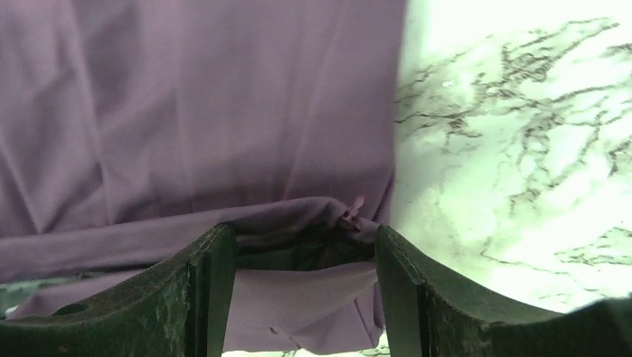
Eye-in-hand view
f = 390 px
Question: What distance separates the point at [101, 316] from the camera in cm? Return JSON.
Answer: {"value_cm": 6.6}

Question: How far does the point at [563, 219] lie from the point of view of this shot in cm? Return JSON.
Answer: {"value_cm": 17.2}

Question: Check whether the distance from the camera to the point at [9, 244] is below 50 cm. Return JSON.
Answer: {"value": true}

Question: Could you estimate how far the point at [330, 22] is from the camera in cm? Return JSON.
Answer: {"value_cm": 17.9}

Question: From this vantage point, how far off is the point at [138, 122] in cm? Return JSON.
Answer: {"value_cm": 23.0}

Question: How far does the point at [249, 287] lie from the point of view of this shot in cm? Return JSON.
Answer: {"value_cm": 20.0}

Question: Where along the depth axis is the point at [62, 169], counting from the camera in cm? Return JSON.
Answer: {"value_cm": 25.3}

